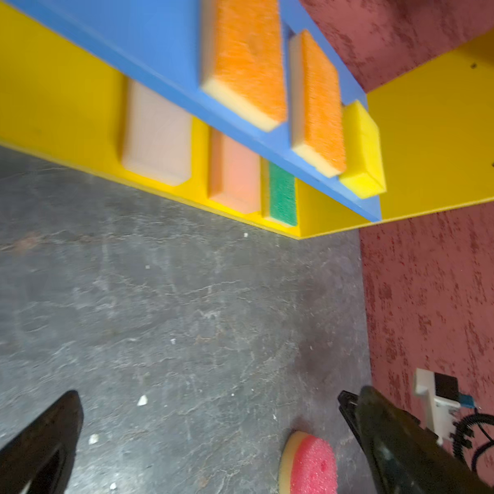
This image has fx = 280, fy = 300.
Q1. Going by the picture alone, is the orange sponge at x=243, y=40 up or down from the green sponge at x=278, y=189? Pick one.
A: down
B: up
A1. B

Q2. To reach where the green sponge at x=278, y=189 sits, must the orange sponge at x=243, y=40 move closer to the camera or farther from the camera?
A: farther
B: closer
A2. A

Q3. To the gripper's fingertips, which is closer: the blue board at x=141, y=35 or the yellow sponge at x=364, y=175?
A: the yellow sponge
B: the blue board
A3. B

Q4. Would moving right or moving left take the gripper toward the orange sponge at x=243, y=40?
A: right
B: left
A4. A

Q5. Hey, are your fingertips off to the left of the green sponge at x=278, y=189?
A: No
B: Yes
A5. B

